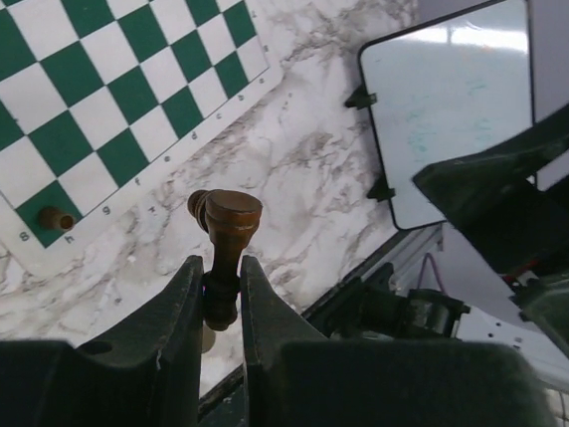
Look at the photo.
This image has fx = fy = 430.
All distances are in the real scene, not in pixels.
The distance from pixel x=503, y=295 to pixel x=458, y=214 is 71.0 cm.
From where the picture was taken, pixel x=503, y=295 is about 87.6 cm away.
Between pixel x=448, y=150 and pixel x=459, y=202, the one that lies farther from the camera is pixel x=448, y=150.
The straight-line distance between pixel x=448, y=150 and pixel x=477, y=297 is 40.6 cm.
